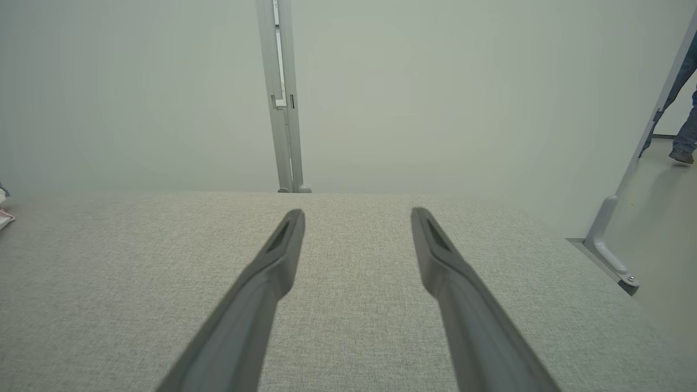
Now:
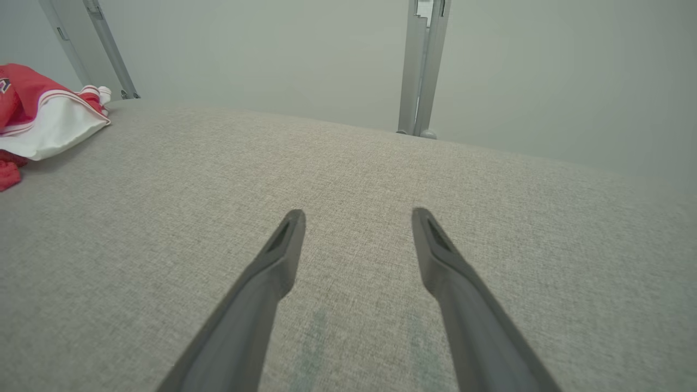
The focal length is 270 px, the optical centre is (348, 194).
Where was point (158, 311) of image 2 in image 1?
[113, 316]
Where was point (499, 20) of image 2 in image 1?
[329, 109]
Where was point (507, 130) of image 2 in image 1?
[354, 177]
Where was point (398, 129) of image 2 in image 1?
[280, 188]
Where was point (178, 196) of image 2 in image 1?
[104, 258]
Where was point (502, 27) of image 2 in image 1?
[332, 113]
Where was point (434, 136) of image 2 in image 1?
[309, 189]
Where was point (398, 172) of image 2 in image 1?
[261, 217]
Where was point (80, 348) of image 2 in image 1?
[65, 345]
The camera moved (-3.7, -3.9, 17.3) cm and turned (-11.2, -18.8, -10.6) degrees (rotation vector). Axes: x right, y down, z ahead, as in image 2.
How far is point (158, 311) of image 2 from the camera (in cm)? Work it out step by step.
Match in image 1: (113, 316)
Lens distortion: too large to triangulate
Depth ~ 14.2 cm
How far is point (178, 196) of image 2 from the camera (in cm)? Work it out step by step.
Match in image 1: (104, 258)
Lens distortion: too large to triangulate
Depth ~ 22.0 cm
